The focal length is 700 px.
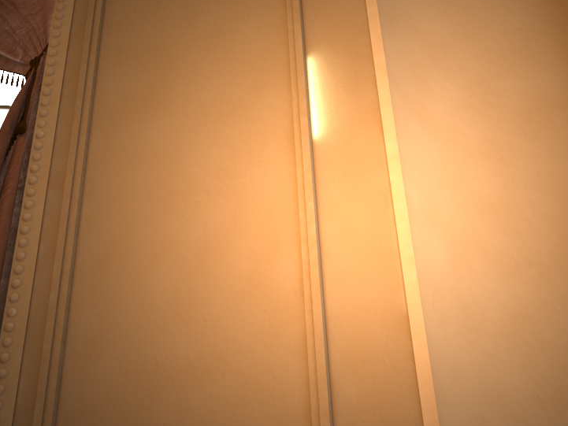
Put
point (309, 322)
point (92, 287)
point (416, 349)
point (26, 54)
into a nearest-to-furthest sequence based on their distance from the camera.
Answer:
point (416, 349)
point (309, 322)
point (92, 287)
point (26, 54)

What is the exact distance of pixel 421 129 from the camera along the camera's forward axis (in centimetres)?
173

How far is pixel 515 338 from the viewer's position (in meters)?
1.54

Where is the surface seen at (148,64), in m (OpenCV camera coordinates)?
(-0.39, -0.43, 2.10)

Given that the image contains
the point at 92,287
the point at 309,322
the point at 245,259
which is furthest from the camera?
the point at 92,287

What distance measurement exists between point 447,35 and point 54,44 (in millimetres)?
1202

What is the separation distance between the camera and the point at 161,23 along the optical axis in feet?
7.10

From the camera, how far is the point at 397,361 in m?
1.37

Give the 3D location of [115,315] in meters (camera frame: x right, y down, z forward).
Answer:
(-0.40, 0.25, 1.72)

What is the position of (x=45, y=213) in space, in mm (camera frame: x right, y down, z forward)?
(-635, 2, 1935)

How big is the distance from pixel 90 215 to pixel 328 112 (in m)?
0.68

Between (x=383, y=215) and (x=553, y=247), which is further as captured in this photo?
(x=553, y=247)

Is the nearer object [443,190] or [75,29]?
[443,190]

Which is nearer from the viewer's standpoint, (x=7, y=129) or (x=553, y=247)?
(x=553, y=247)

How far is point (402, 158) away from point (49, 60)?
1.21m

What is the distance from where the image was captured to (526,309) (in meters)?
1.58

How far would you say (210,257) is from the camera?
1.70 meters

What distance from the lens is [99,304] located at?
1.75 meters

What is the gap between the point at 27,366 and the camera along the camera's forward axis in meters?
1.72

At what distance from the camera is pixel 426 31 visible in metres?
1.96

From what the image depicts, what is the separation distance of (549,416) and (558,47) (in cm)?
107

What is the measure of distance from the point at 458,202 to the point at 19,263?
44.5 inches
